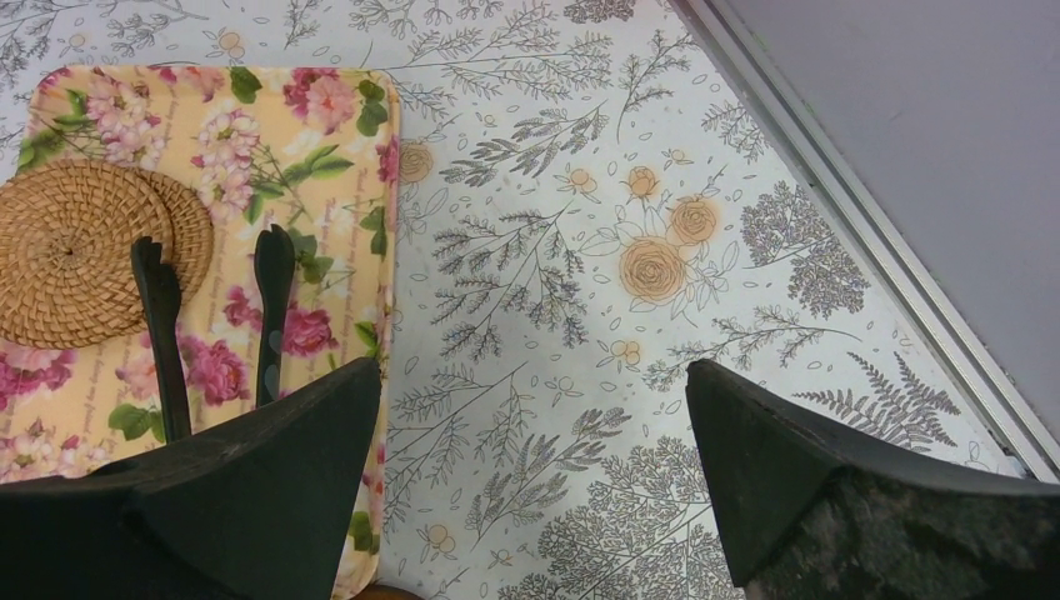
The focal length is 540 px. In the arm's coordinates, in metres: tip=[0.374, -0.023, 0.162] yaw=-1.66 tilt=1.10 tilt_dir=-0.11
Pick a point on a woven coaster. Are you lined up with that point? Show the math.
Woven coaster: pixel (79, 205)
Going straight down, the gripper lands at: (527, 401)
Offset right in the image ≈ -0.248 m
Offset up in the image ≈ 0.106 m
Image right, in the arm's axes = (cos(yaw), sin(yaw)) = (cos(-1.66), sin(-1.66)) = (-0.089, -0.996)
Image up, in the arm's axes = (-sin(yaw), cos(yaw)) = (0.996, -0.089)
Move = offset right × image right + offset up × image up = -0.248 × (-0.089, -0.996) + 0.106 × (0.996, -0.089) = (0.128, 0.238) m
New position = tip + move = (0.374, -0.023) + (0.128, 0.238) = (0.502, 0.215) m
Length of the move = √(0.128² + 0.238²) = 0.270 m
Lined up (within 0.02 m)? 0.270 ≥ 0.02, so no
